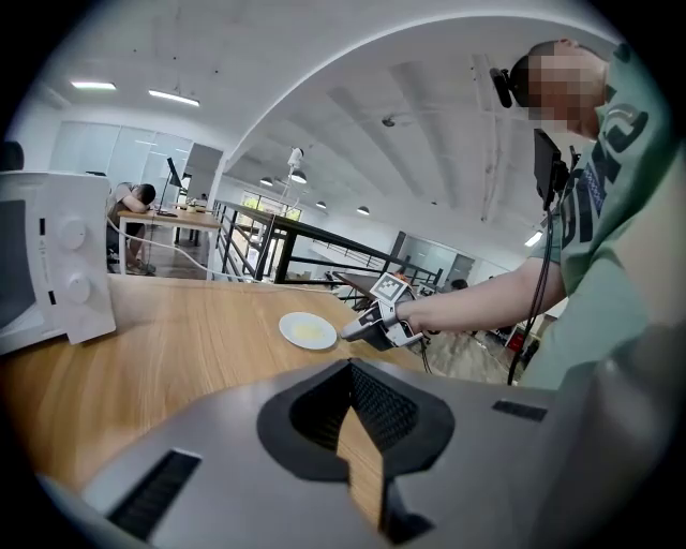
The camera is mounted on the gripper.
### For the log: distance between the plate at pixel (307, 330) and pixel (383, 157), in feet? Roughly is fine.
16 ft

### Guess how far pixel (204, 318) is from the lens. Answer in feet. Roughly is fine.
1 ft

